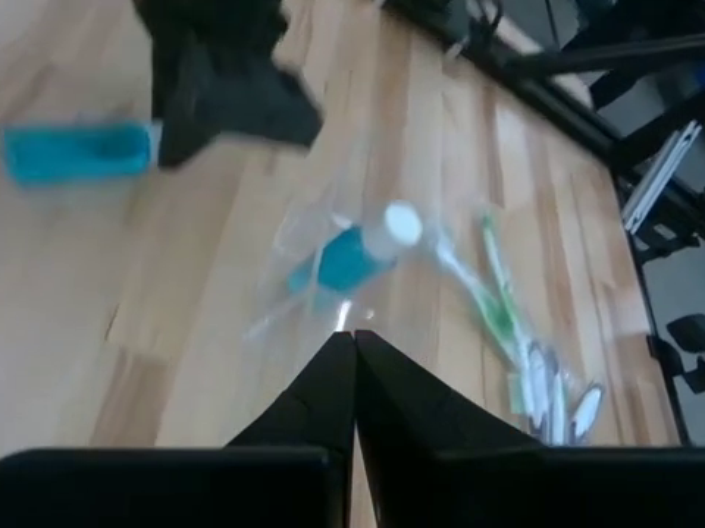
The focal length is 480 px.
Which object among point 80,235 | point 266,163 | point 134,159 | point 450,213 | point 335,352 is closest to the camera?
point 335,352

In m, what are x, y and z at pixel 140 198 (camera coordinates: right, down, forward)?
(-0.121, -0.037, 0.261)

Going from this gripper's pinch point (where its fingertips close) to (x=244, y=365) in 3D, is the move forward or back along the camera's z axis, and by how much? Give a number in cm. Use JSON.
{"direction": "forward", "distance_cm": 14.6}

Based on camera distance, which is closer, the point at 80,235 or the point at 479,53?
the point at 80,235

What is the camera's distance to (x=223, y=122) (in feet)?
0.580

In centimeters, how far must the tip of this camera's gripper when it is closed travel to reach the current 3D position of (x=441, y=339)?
25.7

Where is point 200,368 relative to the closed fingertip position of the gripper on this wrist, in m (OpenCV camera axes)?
(-0.080, 0.035, 0.132)

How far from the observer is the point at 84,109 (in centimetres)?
26.5

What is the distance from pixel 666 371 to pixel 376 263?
0.457 metres

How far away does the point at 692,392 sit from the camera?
548 mm

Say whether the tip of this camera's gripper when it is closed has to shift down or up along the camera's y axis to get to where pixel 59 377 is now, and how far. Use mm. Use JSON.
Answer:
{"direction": "down", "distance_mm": 31}

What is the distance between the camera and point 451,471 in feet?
0.173

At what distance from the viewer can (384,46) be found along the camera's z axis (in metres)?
0.490

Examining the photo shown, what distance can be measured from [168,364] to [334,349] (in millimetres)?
169

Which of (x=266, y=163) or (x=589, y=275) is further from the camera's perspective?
(x=589, y=275)

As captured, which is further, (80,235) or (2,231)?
(80,235)

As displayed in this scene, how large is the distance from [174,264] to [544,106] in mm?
551

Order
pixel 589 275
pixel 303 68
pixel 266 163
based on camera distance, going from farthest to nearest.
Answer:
pixel 589 275 > pixel 303 68 > pixel 266 163

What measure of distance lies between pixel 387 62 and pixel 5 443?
444 millimetres

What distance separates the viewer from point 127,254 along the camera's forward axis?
0.244 meters

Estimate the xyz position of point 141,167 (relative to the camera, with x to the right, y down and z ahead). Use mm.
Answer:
(-121, -55, 264)

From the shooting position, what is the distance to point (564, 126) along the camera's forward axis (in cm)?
66.0

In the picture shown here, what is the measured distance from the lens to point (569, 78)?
739 millimetres

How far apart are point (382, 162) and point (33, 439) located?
0.315m

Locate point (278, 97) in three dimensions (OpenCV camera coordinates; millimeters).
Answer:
(-29, -64, 181)

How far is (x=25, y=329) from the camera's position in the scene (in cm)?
20.1

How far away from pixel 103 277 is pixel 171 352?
51 mm
